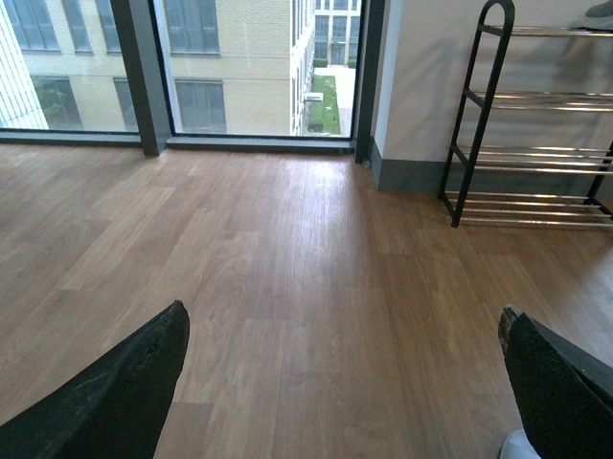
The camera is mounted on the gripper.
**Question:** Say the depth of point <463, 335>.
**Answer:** 740 mm

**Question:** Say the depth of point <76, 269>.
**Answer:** 910 mm

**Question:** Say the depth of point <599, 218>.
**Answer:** 1116 mm

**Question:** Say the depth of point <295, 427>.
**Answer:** 585 mm

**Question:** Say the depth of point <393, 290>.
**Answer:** 849 mm

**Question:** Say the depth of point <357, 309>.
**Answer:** 799 mm

